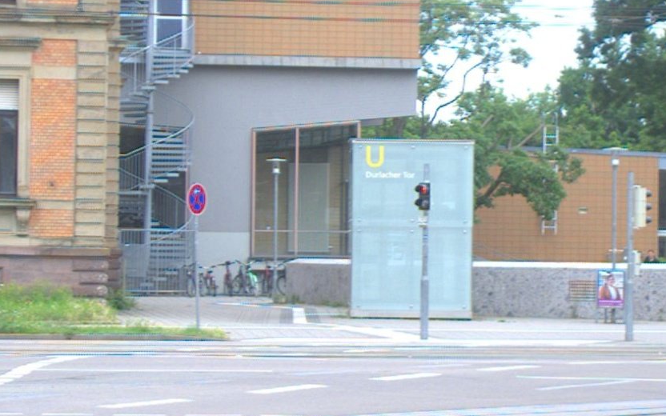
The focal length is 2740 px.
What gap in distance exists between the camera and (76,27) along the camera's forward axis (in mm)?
60260

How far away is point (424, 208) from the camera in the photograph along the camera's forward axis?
64143mm

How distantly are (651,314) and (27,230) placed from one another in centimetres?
1377

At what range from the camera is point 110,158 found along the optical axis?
6035 centimetres

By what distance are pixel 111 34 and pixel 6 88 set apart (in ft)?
8.59

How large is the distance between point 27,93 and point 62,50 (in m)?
1.23

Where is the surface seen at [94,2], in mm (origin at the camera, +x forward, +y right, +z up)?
(60316, -5255, 4509)

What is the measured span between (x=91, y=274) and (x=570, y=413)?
1348 inches

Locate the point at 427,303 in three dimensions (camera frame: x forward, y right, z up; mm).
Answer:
(64113, 2185, -2223)

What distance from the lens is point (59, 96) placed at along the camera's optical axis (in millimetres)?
60223

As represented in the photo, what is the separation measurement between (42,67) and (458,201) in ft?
34.5

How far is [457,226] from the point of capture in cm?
6413

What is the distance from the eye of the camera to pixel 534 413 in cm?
2686

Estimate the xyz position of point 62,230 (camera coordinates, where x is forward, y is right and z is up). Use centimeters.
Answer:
(6021, -596, -50)

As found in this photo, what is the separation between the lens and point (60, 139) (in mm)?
60244

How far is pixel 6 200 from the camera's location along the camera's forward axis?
59912mm

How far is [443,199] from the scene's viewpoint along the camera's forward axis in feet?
177
